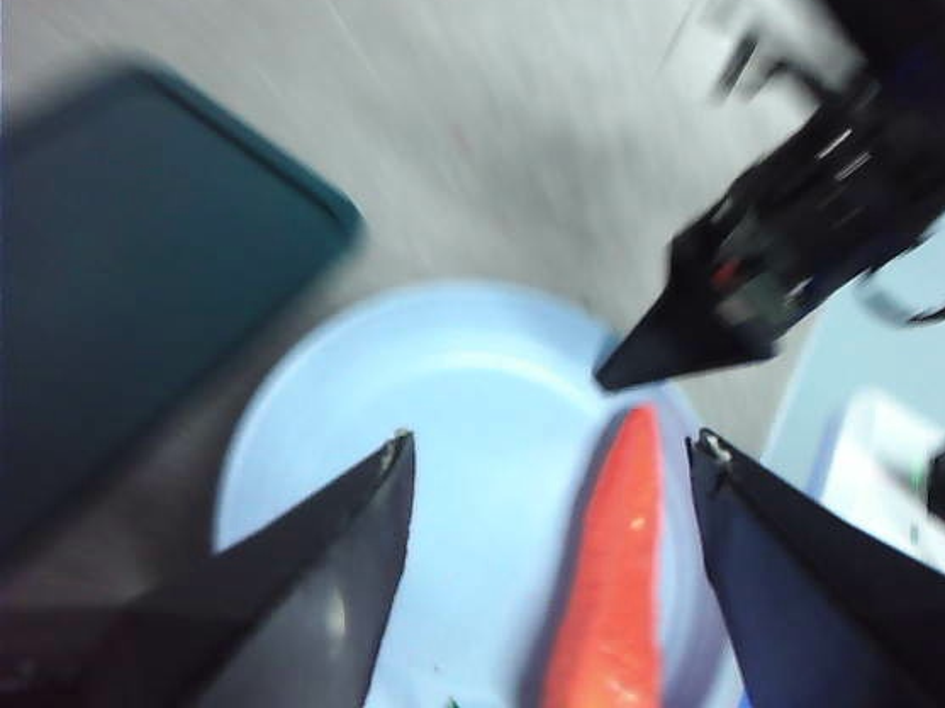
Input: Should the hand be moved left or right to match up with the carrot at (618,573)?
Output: I'd say right.
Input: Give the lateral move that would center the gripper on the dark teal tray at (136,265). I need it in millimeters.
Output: I'd say 191 millimeters left.
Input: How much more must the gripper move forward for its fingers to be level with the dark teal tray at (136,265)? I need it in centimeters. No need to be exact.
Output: Approximately 22 centimeters.
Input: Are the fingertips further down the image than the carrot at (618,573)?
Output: No.
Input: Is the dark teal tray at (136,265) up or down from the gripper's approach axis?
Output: It's down in the gripper's frame.
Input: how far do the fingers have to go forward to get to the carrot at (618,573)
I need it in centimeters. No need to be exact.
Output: Around 16 centimeters forward.
